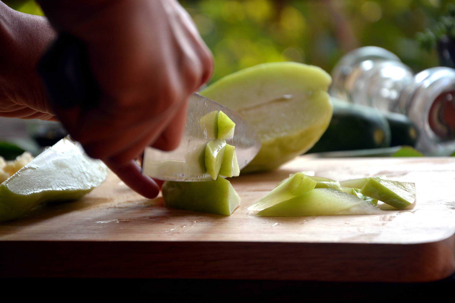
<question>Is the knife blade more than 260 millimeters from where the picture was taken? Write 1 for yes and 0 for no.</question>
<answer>1</answer>
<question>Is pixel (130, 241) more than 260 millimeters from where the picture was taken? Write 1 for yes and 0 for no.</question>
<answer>1</answer>
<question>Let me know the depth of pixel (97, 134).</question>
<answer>Depth: 300 millimeters.</answer>
